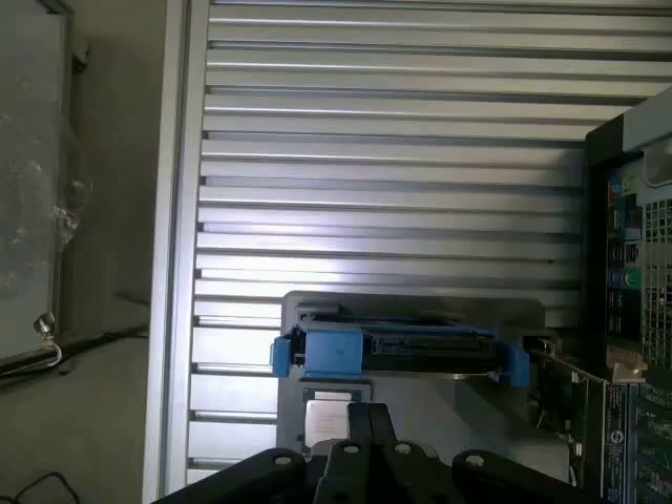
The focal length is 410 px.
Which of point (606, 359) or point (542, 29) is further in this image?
point (542, 29)

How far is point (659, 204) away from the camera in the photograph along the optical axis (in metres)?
0.273

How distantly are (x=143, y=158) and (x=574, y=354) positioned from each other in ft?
4.031

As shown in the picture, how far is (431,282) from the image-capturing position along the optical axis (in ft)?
1.137

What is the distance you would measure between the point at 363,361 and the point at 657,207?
23.6cm

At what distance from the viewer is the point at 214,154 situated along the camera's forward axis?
359 millimetres

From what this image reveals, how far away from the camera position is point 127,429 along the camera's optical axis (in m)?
1.178

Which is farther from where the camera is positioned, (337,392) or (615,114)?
(615,114)

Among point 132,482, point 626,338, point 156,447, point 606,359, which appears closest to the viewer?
point 626,338

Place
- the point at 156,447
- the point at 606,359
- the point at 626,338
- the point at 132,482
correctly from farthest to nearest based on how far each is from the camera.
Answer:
the point at 132,482, the point at 156,447, the point at 606,359, the point at 626,338

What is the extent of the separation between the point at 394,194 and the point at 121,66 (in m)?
1.256

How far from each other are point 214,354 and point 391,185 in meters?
0.207

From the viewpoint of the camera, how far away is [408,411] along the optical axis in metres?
0.332

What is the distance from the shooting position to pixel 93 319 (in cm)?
120.3

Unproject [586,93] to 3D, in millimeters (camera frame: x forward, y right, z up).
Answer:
(350, 215, 140)

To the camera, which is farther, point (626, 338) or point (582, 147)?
point (582, 147)

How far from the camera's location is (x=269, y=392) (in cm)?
34.6

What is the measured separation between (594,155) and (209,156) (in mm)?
319

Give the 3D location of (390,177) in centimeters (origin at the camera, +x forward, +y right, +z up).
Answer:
(35.2, 4.7, 6.7)

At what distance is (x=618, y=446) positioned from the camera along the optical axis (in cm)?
31.9

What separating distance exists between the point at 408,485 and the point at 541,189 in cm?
32.3

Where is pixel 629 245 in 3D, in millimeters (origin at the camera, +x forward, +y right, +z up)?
(300, 216, 9)

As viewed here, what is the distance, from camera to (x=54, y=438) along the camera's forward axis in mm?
1188
